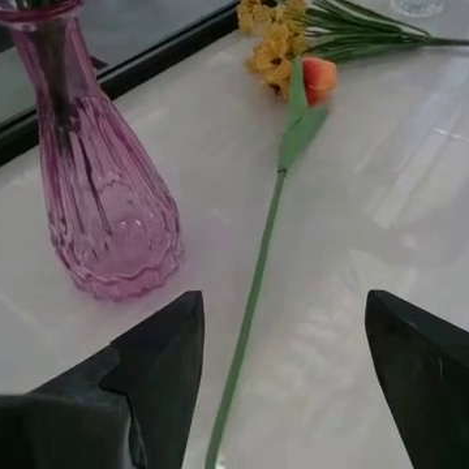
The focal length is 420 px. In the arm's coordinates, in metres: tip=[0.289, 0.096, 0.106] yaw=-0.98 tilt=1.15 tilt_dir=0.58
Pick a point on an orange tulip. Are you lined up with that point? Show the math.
Orange tulip: at (319, 76)
Going straight down, the gripper lands at: (266, 453)
Error right in the picture ~ 0.050 m
Error up in the picture ~ 0.267 m
Picture right, in the arm's axes = (cos(yaw), sin(yaw)) = (cos(-0.98), sin(-0.98)) = (0.557, -0.830)
Picture up, in the arm's axes = (-sin(yaw), cos(yaw)) = (0.830, 0.557)
Move = error right * picture right + error up * picture up = 0.050 * (0.557, -0.830) + 0.267 * (0.830, 0.557) = (0.249, 0.107) m
New position = tip + move = (0.289, 0.096) + (0.249, 0.107) = (0.538, 0.203) m
Length of the move = sqrt(0.249**2 + 0.107**2) = 0.271 m
Lined up (within 0.02 m)? 0.271 >= 0.02, so no
